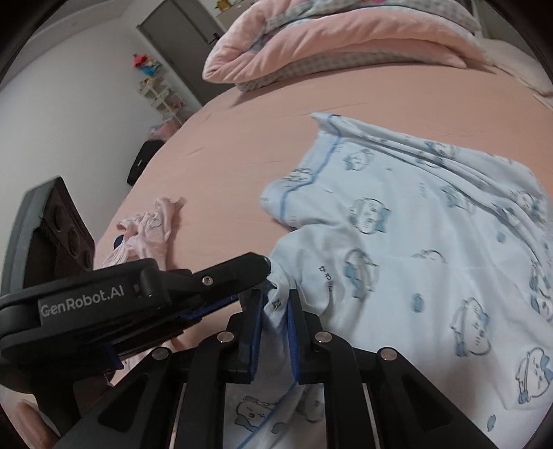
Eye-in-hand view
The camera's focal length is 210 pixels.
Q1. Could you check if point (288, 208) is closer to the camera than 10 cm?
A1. No.

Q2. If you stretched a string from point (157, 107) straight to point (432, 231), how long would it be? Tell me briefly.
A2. A straight line from point (157, 107) to point (432, 231) would be 2770 mm long.

